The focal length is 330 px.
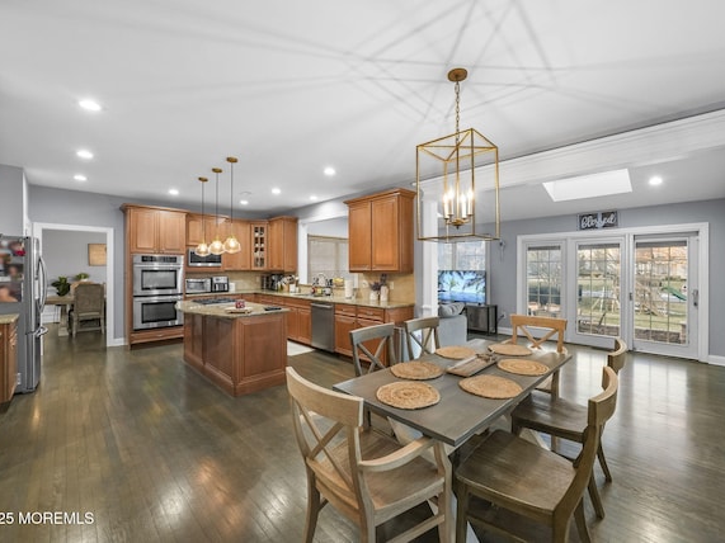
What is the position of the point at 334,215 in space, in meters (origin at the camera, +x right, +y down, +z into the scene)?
(-0.50, -1.04, 6.20)

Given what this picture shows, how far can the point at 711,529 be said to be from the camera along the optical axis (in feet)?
5.56

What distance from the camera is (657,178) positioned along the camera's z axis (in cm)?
424

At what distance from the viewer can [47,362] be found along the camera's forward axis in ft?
16.2

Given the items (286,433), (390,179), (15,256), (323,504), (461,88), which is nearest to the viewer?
(323,504)

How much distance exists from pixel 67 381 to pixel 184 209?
3418 mm

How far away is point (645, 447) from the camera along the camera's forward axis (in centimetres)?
249

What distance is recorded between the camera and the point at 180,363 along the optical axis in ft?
15.9

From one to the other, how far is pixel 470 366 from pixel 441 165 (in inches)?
109

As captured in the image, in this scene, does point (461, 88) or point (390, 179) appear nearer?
point (461, 88)

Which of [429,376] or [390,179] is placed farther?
[390,179]

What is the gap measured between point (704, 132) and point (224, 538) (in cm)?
428

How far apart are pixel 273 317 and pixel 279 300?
8.68 ft

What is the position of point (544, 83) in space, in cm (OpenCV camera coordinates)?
(126, -130, 227)

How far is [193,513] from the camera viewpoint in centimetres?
193

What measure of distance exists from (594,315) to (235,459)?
6095mm

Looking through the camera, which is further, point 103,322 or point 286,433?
point 103,322

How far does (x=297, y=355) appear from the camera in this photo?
521cm

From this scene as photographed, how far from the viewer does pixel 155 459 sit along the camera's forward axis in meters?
2.44

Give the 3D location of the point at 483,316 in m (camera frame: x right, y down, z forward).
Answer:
(2.52, 0.94, 6.86)

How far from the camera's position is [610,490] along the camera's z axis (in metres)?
2.02

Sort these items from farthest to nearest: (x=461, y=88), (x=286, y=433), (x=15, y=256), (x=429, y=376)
1. (x=15, y=256)
2. (x=286, y=433)
3. (x=461, y=88)
4. (x=429, y=376)
